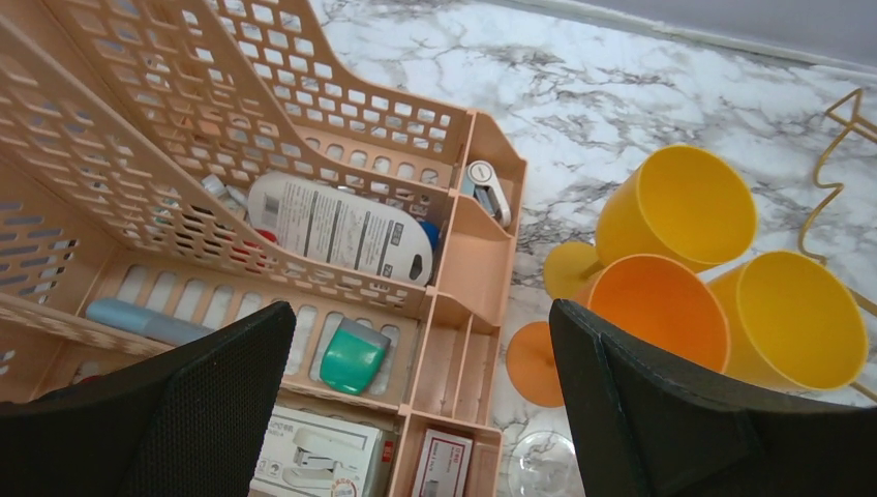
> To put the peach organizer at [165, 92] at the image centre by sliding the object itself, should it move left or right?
right
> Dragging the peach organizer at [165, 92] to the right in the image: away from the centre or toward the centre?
toward the centre
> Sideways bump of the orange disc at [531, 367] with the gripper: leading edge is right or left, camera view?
right
